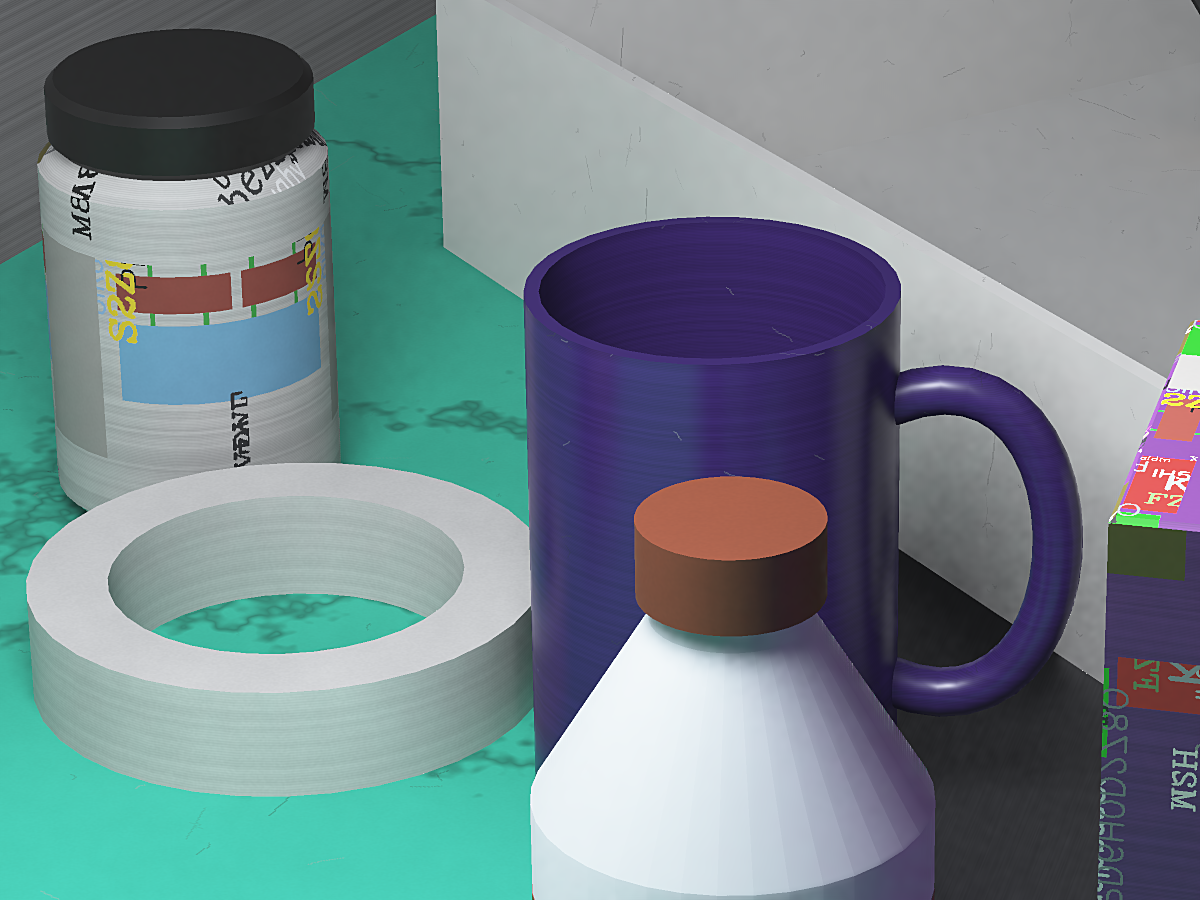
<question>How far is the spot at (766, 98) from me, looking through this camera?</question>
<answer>132.6 cm</answer>
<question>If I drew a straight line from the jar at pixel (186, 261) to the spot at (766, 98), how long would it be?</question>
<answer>26.4 cm</answer>
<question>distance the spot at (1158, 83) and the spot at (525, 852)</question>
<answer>45.1 cm</answer>
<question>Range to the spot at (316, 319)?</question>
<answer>113.1 cm</answer>
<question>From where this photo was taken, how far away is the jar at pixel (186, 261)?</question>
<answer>110.5 cm</answer>
